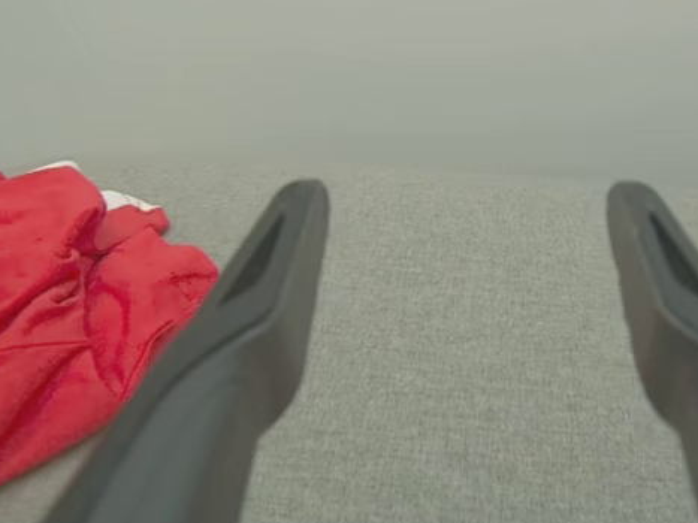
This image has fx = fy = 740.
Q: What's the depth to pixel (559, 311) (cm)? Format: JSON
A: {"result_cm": 30}
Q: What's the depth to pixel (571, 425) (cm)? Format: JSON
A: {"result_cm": 25}
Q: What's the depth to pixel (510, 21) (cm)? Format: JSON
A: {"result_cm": 63}
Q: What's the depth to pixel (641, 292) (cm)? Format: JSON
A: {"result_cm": 8}
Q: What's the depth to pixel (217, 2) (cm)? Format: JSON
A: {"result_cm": 69}
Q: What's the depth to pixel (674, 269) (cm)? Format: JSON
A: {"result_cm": 8}
